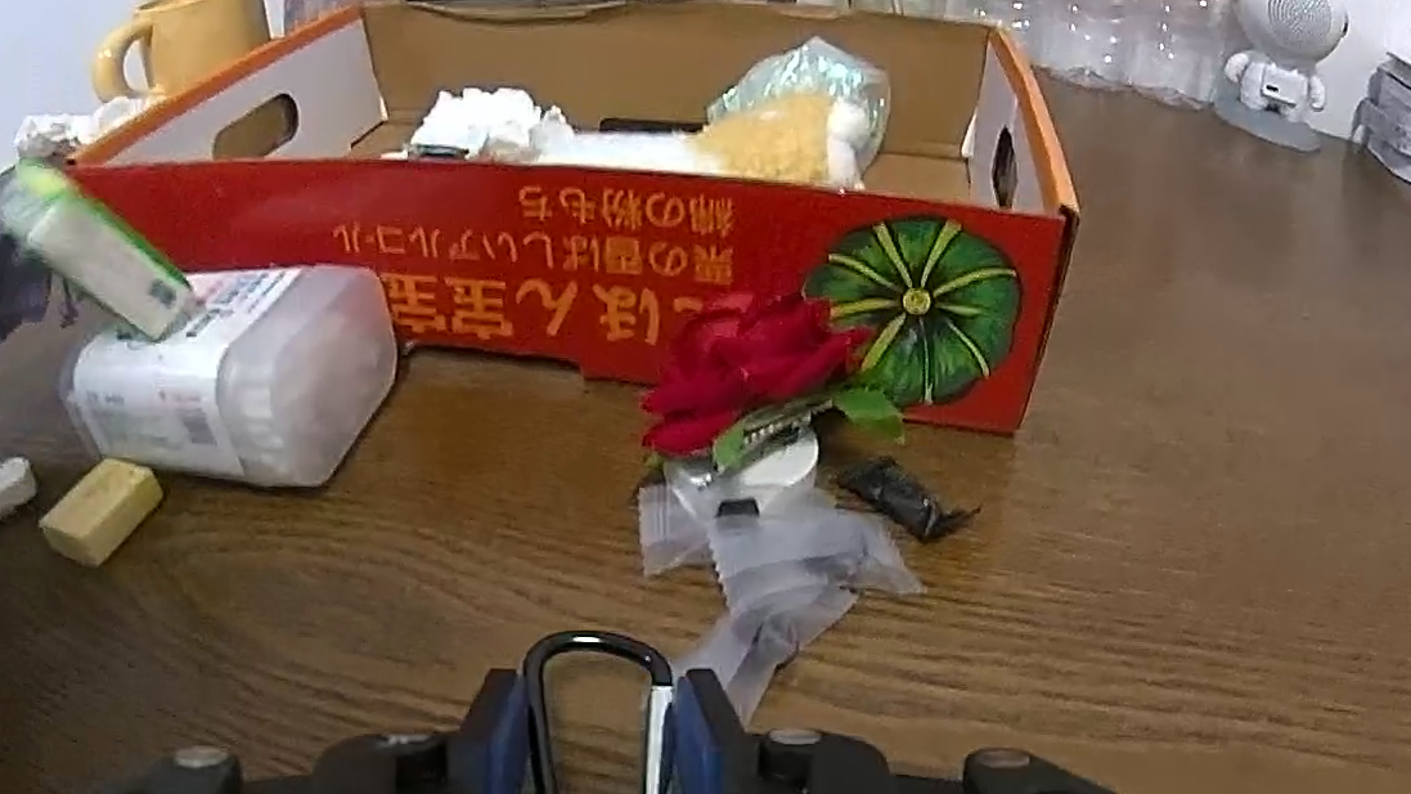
depth order the red rose near column 744, row 355 vs the box near column 580, row 268 - farther	box
measured distance the box near column 580, row 268 to the red rose near column 744, row 355 (cm)	6
physical length of the red rose near column 744, row 355 (cm)	5
